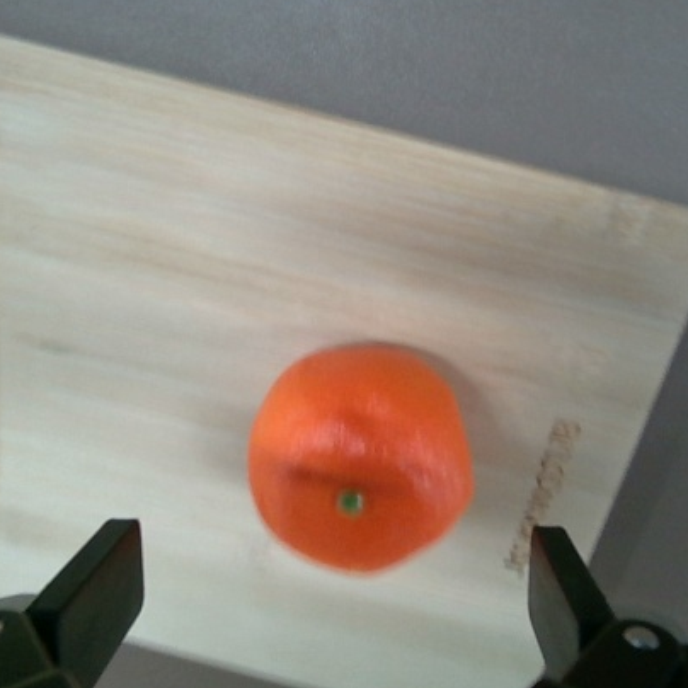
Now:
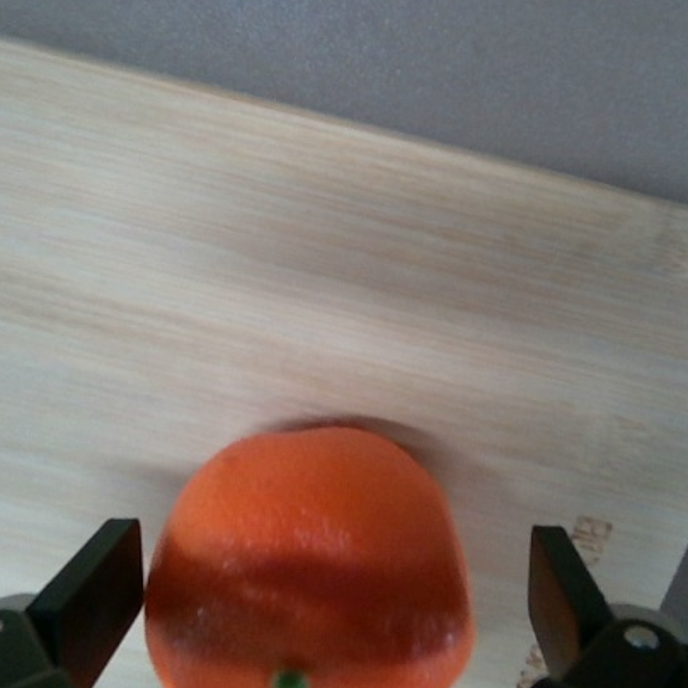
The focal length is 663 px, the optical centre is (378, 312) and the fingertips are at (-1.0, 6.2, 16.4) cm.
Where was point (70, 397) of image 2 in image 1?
[187, 328]
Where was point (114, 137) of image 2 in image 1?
[229, 142]
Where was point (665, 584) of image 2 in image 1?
[620, 475]
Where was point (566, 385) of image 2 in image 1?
[545, 321]
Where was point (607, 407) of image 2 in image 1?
[575, 338]
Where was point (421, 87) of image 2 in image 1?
[443, 107]
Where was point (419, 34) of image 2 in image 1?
[443, 70]
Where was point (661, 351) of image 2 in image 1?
[613, 297]
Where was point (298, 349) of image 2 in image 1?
[353, 293]
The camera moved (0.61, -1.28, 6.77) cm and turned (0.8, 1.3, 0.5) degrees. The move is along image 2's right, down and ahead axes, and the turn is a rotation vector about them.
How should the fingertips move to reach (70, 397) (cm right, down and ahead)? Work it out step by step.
In image 1: (187, 328)
Lens distortion: small
Corrected for the turn = (187, 328) rotated by (-0.8, -1.3, -0.5) degrees = (171, 339)
Parallax in x = 171 - 70 = 101 px
Pixels from centre = 171 - 378 = -207 px
Depth = (focal length × move right - pixels from centre × move ahead) / parallax = (663 × 0.61 - (-207) × 6.77) / 101 = (404.43 - (-1401.39)) / 101 = 1805.82 / 101 = 17.9 cm
Right of the camera = (x - centre x) × depth / focal length = (70 - 378) × 17.9 / 663 = -8.3 cm
Down from the camera = (y - centre y) × depth / focal length = (397 - 312) × 17.9 / 663 = 2.3 cm
From the fingertips = (right, down, depth) - fingertips = (-8.3, 2.3, 17.9) - (-1.0, 6.2, 16.4) = (-7.3, -3.9, 1.5) cm
Between the fingers? no
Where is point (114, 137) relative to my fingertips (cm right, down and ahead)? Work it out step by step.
In image 1: (229, 142)
Lens distortion: small
Corrected for the turn = (229, 142) rotated by (-0.8, -1.3, -0.5) degrees = (212, 152)
Parallax in x = 212 - 114 = 98 px
Pixels from centre = 212 - 378 = -166 px
Depth = (focal length × move right - pixels from centre × move ahead) / parallax = (663 × 0.61 - (-166) × 6.77) / 98 = (404.43 - (-1123.82)) / 98 = 1528.25 / 98 = 15.6 cm
Right of the camera = (x - centre x) × depth / focal length = (114 - 378) × 15.6 / 663 = -6.2 cm
Down from the camera = (y - centre y) × depth / focal length = (137 - 312) × 15.6 / 663 = -4.1 cm
From the fingertips = (right, down, depth) - fingertips = (-6.2, -4.1, 15.6) - (-1.0, 6.2, 16.4) = (-5.2, -10.3, -0.8) cm
Between the fingers? no
